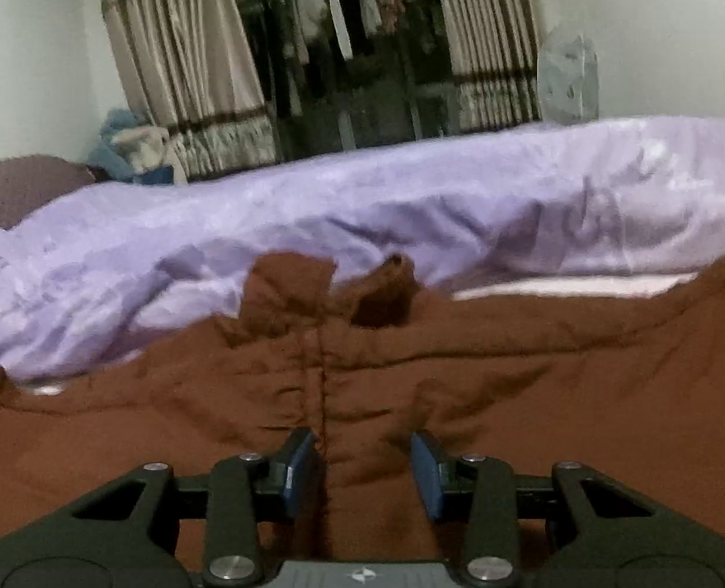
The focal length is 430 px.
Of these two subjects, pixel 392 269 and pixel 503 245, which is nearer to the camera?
pixel 392 269

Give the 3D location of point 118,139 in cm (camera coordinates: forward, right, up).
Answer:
(207.4, -136.4, 89.9)

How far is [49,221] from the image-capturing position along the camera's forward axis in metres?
1.096

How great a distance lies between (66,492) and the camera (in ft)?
0.499

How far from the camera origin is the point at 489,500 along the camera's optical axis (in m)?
0.072

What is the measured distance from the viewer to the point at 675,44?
1.194m

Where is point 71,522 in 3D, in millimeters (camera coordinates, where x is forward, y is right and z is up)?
(54, -50, -37)

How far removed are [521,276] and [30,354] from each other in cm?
52.4

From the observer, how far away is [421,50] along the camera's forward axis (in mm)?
3025

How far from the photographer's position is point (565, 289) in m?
0.349

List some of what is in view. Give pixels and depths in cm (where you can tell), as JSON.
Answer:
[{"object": "brown padded jacket", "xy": [477, 367], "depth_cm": 17.3}, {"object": "lilac duvet", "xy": [360, 196]}]

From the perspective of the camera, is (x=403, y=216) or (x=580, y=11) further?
(x=580, y=11)

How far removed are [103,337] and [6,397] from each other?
16.1 centimetres

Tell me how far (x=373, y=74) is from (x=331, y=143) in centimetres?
67.1

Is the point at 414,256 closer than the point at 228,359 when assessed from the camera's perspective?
No

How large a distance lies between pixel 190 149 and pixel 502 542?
2386mm

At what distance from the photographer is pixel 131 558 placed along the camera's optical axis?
0.161ft

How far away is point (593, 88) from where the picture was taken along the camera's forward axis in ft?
6.287
